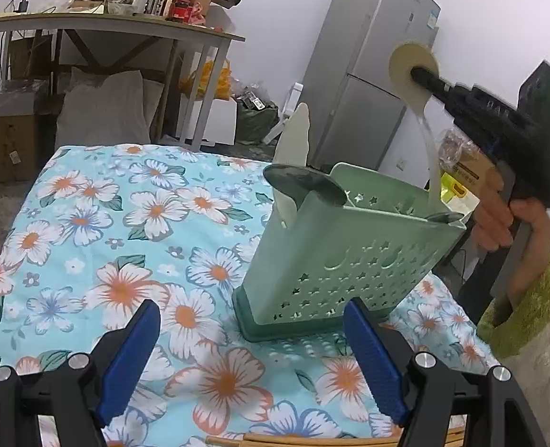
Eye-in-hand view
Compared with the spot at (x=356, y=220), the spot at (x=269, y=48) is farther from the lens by 71.2 inches.
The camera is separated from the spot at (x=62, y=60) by 51.9 inches.
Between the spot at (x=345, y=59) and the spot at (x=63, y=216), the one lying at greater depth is the spot at (x=345, y=59).
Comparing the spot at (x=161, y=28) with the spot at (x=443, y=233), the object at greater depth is the spot at (x=161, y=28).
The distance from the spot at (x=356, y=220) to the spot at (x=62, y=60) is 84.1 inches.
